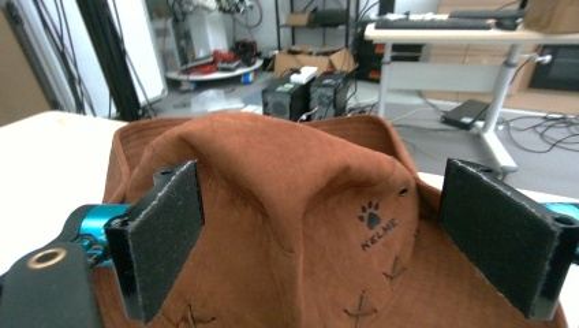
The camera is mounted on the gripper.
Distance of the spot at pixel 374,172 from the lens (cm)? Format: JSON

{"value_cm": 17.3}

Relative to the camera, is the spot at pixel 424,212 farther off than the point at 287,178? Format: JSON

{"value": true}

From where this photo was taken, how far away is the spot at pixel 433,115 (cm)? Format: JSON

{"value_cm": 215.7}

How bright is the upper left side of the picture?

Very bright, nearly washed out

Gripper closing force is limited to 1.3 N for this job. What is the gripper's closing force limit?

1.3 N

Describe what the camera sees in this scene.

A brown fabric item with a dark paw print and the word KELME sits on a pale surface between two black gripper fingers with teal parts. Behind it is a cluttered room with a white-topped desk, cardboard boxes, dark electronic equipment and loose cables on a grey floor.

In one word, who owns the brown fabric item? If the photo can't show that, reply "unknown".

Unknown

